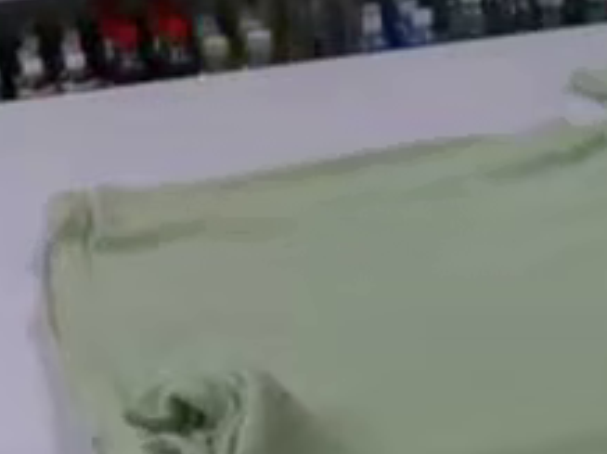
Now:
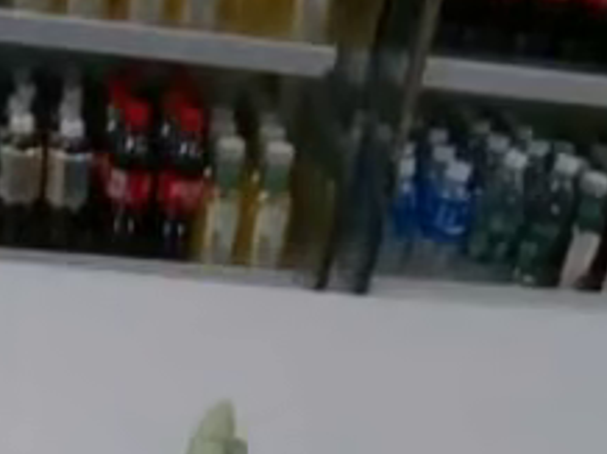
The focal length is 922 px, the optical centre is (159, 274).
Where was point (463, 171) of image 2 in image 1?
[426, 15]
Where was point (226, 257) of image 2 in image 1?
hidden
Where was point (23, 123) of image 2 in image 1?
[34, 67]
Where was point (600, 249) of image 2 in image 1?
hidden
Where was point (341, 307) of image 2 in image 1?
[253, 76]
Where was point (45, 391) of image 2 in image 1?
[52, 153]
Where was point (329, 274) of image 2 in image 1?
hidden
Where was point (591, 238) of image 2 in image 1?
hidden
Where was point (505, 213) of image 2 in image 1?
hidden
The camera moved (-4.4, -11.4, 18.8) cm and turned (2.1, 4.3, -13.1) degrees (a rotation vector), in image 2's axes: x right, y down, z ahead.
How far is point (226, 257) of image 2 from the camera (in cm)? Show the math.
In image 1: hidden, so can't triangulate
Estimated depth: about 133.5 cm
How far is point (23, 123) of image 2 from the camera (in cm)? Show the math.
In image 1: (34, 67)
Lens distortion: small
With the camera's turn undone = (34, 67) rotated by (-2.1, -4.3, 13.1) degrees = (11, 69)
Disparity in y = 69 - 123 = -54 px
Pixels from centre = 69 - 274 = -205 px
Depth = (focal length * move down - pixels from centre * move ahead) / disparity = (922 * (-11.4) - (-205) * 18.8) / (-54) = (-10510.8 - (-3854)) / (-54) = -6656.8 / (-54) = 123.3 cm
